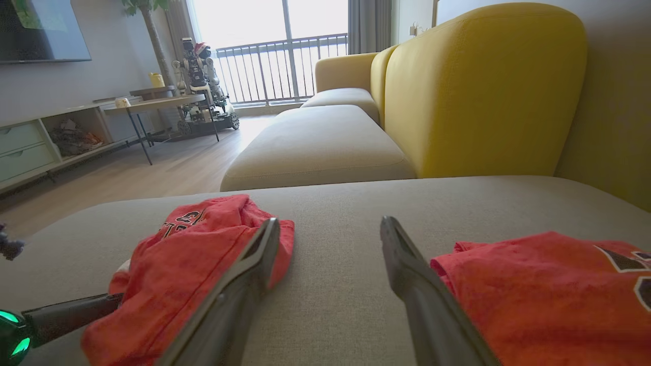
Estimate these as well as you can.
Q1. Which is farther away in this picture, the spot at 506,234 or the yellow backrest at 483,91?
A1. yellow backrest at 483,91

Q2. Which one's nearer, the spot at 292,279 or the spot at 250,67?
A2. spot at 292,279

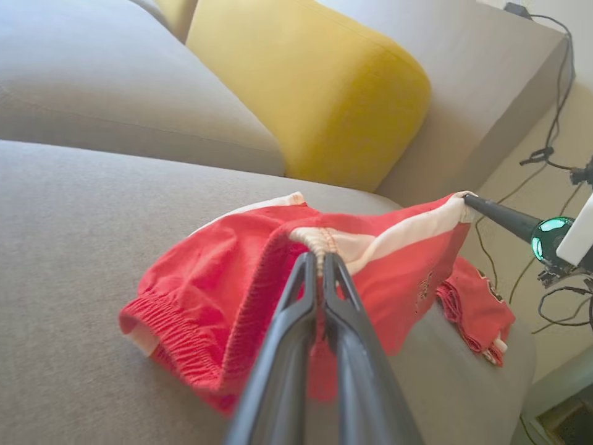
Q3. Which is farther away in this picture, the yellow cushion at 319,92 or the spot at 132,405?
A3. yellow cushion at 319,92

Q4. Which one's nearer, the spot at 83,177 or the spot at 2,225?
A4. spot at 2,225

